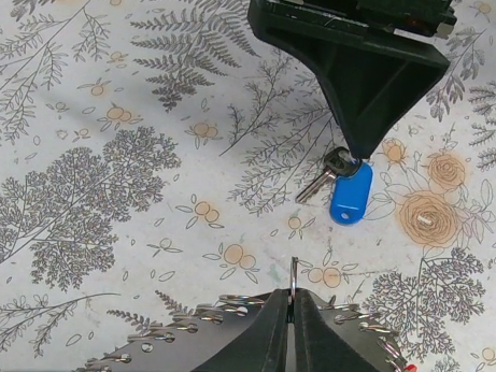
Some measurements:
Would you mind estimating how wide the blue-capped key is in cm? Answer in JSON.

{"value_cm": 2.2}

